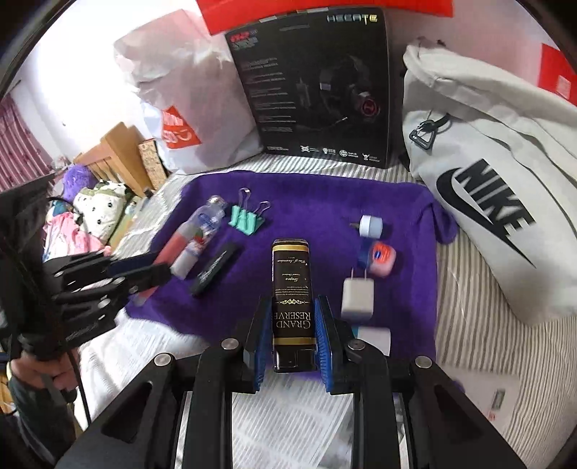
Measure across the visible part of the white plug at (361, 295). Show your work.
True span: about 2.6 cm
Edge pixels: (342, 294), (373, 296)
Span in pixels = sqrt((373 - 342)^2 + (296 - 294)^2) = 31 px
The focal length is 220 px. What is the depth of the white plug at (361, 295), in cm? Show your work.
Distance = focal length * true span / span in pixels = 220 * 2.6 / 31 = 18.5 cm
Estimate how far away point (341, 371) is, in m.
0.068
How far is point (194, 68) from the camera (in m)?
0.212
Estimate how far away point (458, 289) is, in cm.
18.1
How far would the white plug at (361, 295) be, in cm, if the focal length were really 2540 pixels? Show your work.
Distance = focal length * true span / span in pixels = 2540 * 2.6 / 31 = 213.0 cm
